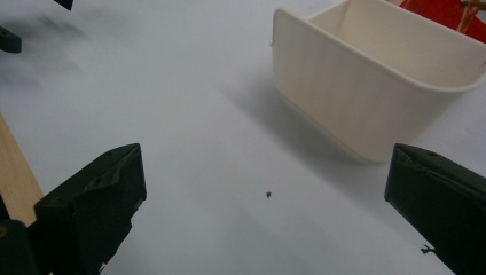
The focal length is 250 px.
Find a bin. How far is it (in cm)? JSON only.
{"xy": [367, 86], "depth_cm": 15.5}
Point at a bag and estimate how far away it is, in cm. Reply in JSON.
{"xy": [440, 14], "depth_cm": 22.7}
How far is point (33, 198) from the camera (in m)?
0.19
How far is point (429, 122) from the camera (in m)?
0.15
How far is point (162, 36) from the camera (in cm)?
32.0
